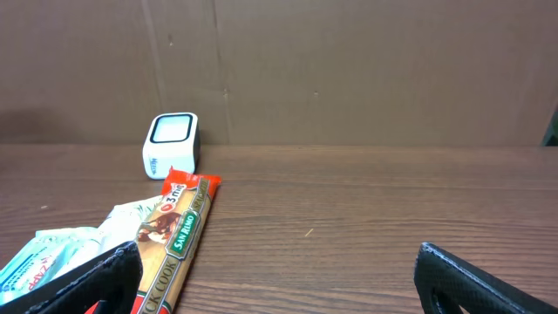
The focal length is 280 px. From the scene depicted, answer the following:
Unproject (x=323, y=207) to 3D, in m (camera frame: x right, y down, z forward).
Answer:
(0.071, 0.078, 0.433)

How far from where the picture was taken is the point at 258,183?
0.501m

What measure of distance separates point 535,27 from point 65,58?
93.8 cm

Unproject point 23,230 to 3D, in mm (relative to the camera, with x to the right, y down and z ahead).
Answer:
(-362, 107, 402)

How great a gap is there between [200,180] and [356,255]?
0.249m

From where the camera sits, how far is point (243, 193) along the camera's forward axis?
47.5 centimetres

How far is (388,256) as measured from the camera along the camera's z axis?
0.339m

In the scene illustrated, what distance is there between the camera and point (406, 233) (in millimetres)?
376

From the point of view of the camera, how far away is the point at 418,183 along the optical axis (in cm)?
48.6

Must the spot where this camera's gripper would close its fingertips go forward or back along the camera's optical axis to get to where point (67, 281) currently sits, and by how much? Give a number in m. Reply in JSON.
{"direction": "back", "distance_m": 0.029}

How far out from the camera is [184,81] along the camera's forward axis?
61.3 cm

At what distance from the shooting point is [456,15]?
20.10 inches

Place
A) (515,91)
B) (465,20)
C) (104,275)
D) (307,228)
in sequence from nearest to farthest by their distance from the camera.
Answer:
(104,275)
(307,228)
(465,20)
(515,91)

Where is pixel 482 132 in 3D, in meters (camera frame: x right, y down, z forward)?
(0.445, -0.051, 0.605)

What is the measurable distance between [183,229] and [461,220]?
376mm

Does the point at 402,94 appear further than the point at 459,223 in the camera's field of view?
Yes

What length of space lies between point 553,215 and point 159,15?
74.2 centimetres

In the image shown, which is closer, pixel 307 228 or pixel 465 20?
pixel 307 228

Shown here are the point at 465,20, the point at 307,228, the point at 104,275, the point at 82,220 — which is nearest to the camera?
the point at 104,275

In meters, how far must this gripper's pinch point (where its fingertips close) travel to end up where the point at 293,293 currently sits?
0.231

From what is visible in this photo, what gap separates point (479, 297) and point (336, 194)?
0.403m

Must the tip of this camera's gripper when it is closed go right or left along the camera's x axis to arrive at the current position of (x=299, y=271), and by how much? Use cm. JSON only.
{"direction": "right", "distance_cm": 2.7}

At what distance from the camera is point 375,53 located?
553 millimetres

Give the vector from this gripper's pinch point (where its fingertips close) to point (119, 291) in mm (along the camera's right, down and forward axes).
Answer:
(-46, 6, -11)

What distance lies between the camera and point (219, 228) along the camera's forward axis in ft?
1.291

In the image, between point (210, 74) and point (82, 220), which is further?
point (210, 74)

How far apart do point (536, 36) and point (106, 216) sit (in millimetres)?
802
